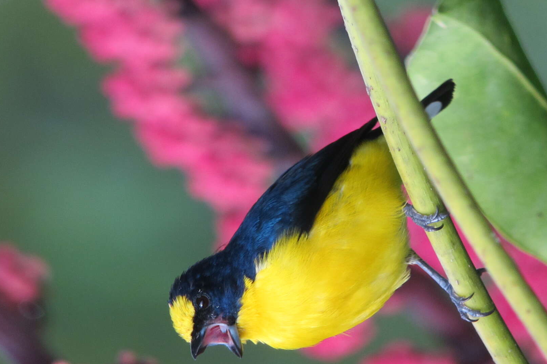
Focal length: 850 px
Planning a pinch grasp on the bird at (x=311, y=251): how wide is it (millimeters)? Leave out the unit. 41
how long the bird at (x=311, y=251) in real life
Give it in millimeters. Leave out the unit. 91
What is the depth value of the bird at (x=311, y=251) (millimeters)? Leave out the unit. 209
